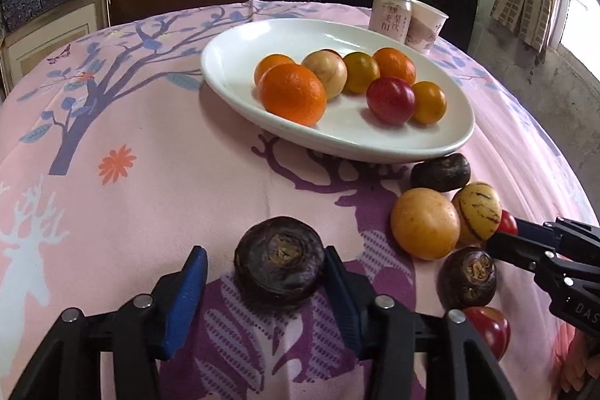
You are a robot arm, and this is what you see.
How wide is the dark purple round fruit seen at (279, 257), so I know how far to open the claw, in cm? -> Best guess: 4 cm.
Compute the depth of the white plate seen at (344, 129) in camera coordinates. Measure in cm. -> Around 18 cm.
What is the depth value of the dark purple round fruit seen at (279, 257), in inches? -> I'd say 4 in.
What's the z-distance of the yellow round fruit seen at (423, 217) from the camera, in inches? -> That's 4 in.
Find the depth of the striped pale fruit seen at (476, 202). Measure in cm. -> The striped pale fruit seen at (476, 202) sits about 11 cm away.
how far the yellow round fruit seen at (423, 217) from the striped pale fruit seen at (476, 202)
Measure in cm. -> Straight line: 5 cm.
